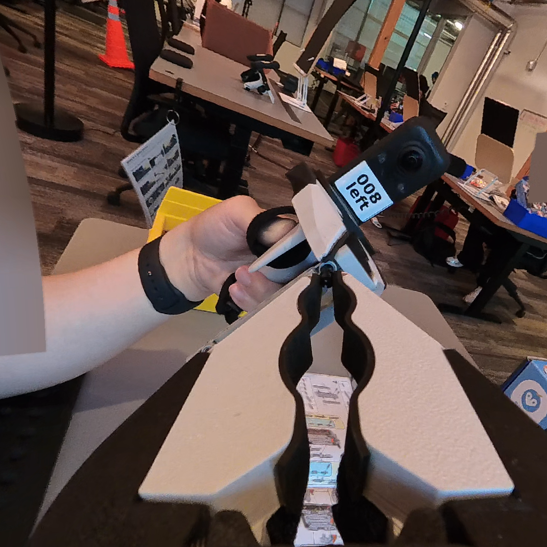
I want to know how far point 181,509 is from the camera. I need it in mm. 62mm.
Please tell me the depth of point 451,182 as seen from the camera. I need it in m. 2.487m.
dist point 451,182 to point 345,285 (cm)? 271.7cm.
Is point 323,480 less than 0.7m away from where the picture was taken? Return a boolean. True
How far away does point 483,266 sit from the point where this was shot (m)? 2.679m.
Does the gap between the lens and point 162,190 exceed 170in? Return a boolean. False
